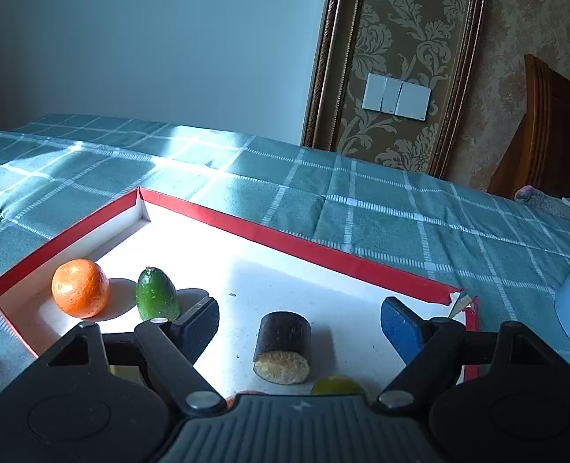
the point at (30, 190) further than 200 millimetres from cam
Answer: Yep.
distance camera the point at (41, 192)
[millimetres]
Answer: Approximately 337 millimetres.
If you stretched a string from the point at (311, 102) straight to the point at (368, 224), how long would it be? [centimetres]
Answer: Approximately 45.2 centimetres.
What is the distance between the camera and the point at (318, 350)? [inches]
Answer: Approximately 8.6 inches.
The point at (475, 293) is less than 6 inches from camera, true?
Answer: Nope.
